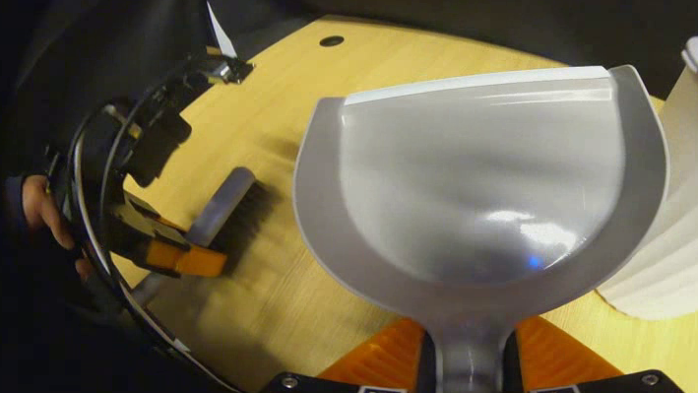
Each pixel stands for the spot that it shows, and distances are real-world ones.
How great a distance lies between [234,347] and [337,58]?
656 millimetres

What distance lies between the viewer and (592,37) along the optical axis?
350mm

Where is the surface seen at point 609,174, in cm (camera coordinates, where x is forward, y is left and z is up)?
(13.5, -14.7, 1.2)

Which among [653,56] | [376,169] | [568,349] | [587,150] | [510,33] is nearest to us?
[568,349]

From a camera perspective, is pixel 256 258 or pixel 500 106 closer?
pixel 500 106

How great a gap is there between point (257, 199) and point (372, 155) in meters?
0.314

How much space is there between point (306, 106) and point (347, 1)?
312 millimetres

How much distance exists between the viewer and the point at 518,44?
19.01 inches

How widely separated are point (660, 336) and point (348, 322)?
377 millimetres

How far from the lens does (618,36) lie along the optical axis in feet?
1.009

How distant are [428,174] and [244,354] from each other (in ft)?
1.149

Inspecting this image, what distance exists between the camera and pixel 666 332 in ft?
0.648

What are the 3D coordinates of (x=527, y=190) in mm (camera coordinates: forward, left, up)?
(163, -103, 3)

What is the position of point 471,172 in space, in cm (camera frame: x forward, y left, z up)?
(17.7, -7.2, 1.6)

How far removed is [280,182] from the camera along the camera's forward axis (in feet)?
1.577

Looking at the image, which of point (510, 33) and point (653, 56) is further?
point (510, 33)

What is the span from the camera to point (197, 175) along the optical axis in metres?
0.542

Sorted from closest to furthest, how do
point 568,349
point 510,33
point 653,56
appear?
point 568,349
point 653,56
point 510,33

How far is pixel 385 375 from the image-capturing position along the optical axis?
9.0 centimetres

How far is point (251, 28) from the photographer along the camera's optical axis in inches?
31.29

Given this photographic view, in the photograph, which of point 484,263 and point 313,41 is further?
point 313,41

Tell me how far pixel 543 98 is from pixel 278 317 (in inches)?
14.82

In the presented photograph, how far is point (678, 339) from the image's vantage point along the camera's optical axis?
0.603 ft
